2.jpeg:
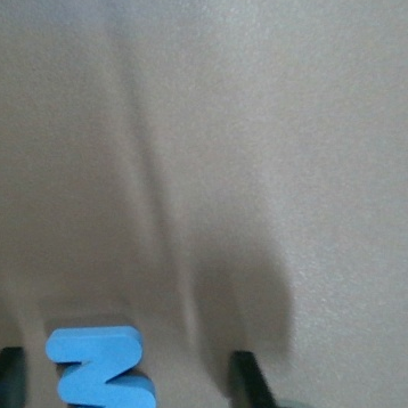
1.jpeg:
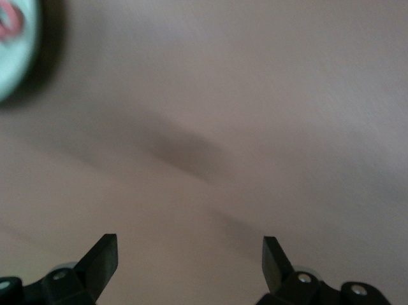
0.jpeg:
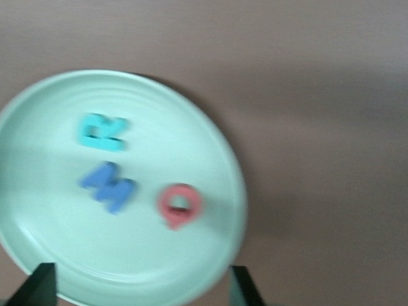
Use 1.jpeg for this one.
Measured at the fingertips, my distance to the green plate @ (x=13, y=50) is 23.5 centimeters.
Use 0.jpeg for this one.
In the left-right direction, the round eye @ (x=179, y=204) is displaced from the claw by 2.2 centimeters right.
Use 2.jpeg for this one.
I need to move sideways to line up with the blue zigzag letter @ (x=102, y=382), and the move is 0.7 centimeters left.
